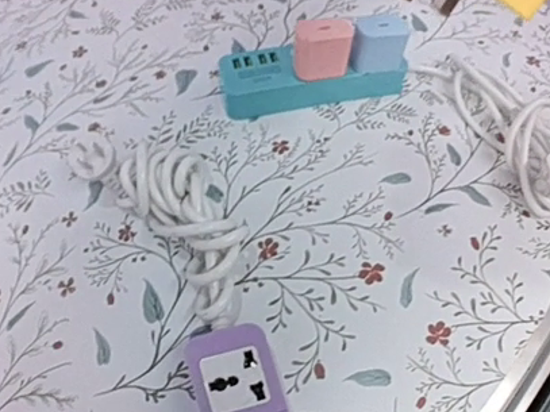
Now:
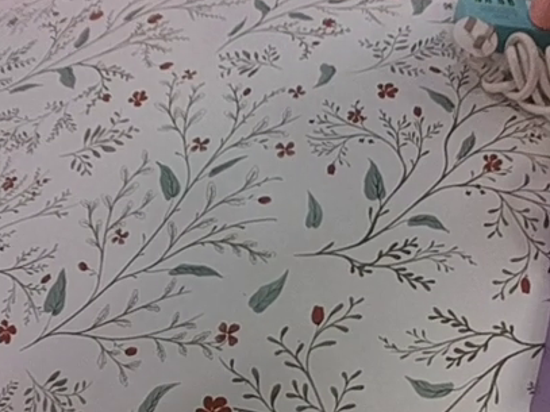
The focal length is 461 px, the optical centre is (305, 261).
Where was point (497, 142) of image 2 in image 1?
[272, 223]
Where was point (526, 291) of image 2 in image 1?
[321, 376]
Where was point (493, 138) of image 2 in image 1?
[267, 219]
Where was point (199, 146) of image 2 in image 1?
out of view
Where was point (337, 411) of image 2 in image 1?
out of view
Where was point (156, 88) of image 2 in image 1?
out of view
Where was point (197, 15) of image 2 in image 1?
out of view
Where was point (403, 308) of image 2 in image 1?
out of view
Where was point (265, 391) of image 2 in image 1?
out of view
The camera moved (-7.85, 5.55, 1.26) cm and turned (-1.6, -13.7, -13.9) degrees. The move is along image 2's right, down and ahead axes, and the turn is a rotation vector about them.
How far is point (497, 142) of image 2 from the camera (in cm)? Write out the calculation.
Same point in image 1: (272, 223)
Lens distortion: too large to triangulate
Depth: about 30.9 cm
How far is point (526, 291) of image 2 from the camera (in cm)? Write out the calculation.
Same point in image 1: (321, 376)
Lens distortion: too large to triangulate
Depth: about 26.8 cm
